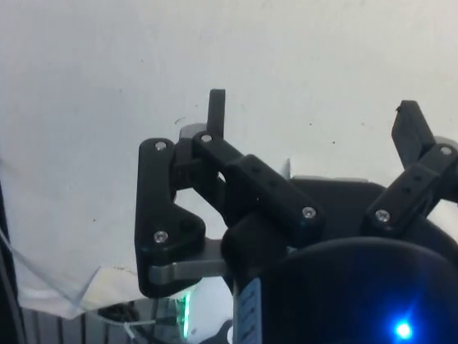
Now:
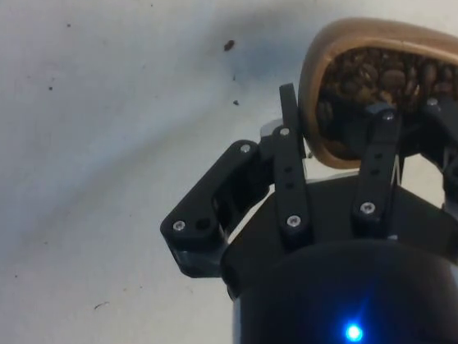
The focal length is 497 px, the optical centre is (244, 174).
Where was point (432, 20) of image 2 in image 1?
out of view
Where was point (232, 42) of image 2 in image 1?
out of view
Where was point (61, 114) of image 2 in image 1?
out of view
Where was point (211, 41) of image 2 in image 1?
out of view
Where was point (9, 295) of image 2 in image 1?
[117, 109]
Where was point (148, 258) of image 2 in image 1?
[215, 77]
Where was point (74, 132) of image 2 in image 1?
out of view
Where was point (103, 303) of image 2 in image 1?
[183, 118]
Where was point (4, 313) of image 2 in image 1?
[113, 126]
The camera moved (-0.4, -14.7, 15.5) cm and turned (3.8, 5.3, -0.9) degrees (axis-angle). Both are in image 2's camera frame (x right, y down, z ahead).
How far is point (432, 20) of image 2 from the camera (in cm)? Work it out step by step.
Match in image 1: out of view, so can't triangulate
Depth: about 31.5 cm
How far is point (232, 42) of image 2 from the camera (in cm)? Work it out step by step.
Match in image 1: out of view, so can't triangulate
Depth: about 31.4 cm
